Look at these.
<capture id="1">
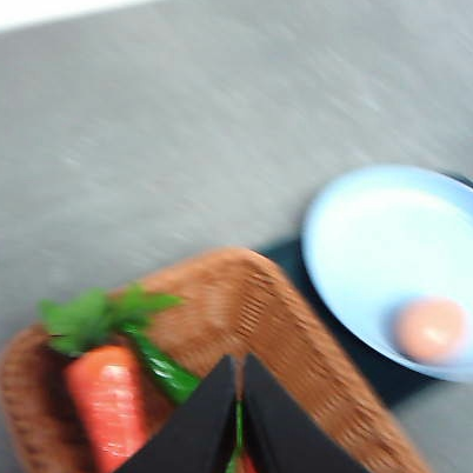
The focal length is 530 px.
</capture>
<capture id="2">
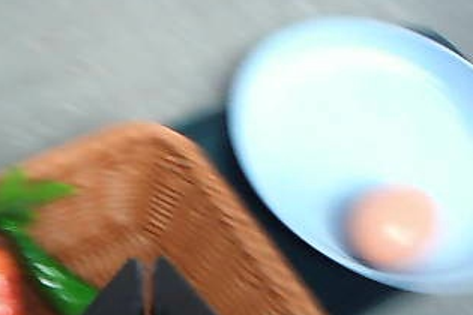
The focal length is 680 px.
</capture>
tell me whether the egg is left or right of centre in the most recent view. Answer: Right
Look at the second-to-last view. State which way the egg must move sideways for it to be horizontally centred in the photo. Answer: Left
